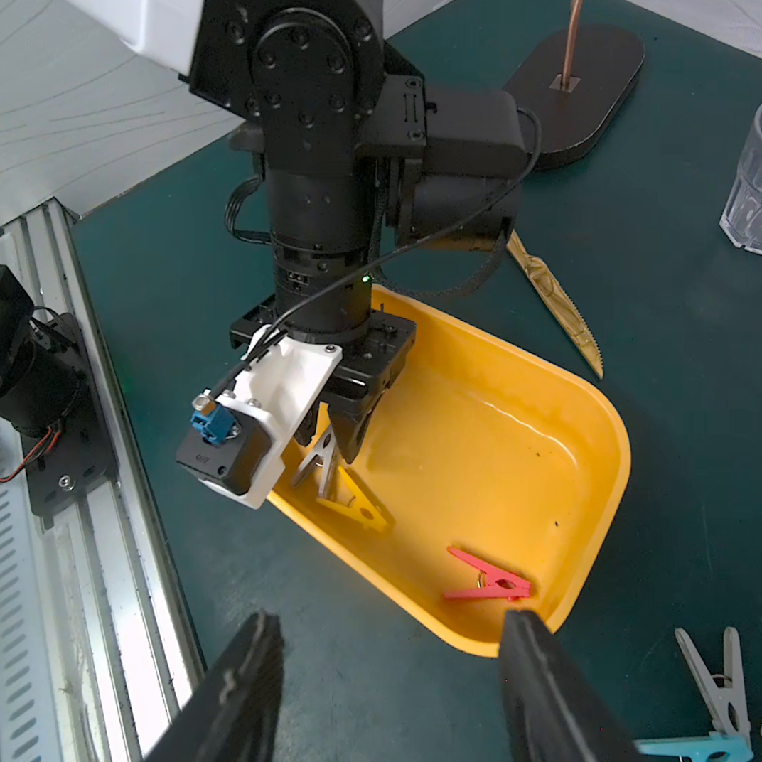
Does going left move the gripper toward the light blue clothespin at column 706, row 758? Answer yes or no. no
For the red clothespin at column 493, row 579 to reach the light blue clothespin at column 706, row 758, which vertical direction in the image does it need to move? down
The red clothespin at column 493, row 579 stays put; if you carried the light blue clothespin at column 706, row 758 there, would you move it right or left across the image? left
